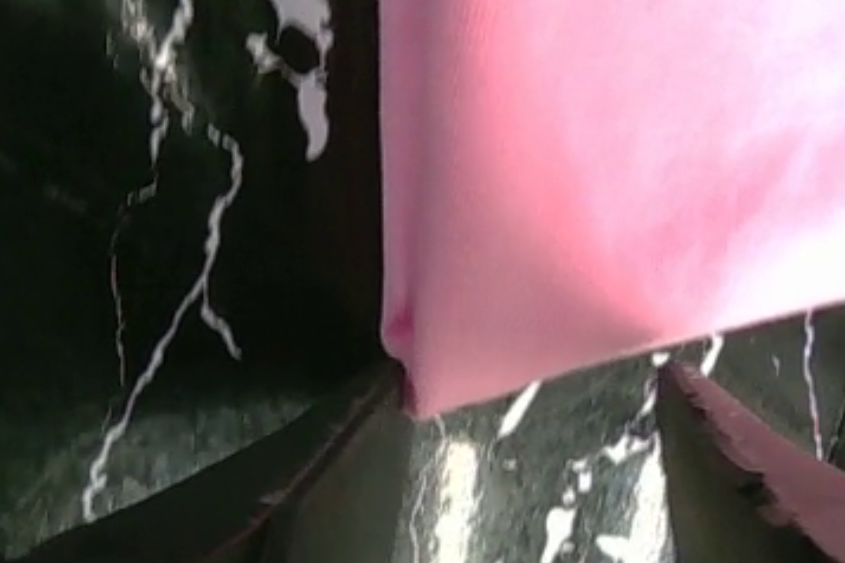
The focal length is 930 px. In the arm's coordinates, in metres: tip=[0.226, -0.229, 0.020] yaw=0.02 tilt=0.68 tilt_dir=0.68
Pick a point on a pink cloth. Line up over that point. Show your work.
Pink cloth: at (789, 3)
Going straight down, the gripper lands at: (513, 378)
Offset right in the image ≈ 0.050 m
Offset up in the image ≈ 0.057 m
Image right, in the arm's axes = (cos(yaw), sin(yaw)) = (cos(0.02), sin(0.02)) = (1.000, 0.020)
Image up, in the arm's axes = (-sin(yaw), cos(yaw)) = (-0.020, 1.000)
Move = offset right × image right + offset up × image up = 0.050 × (1.000, 0.020) + 0.057 × (-0.020, 1.000) = (0.049, 0.058) m
Target = tip + move = (0.226, -0.229) + (0.049, 0.058) = (0.275, -0.171) m
Length of the move = √(0.049² + 0.058²) = 0.076 m
Lined up before moving (within 0.02 m)? 0.076 ≥ 0.02, so no
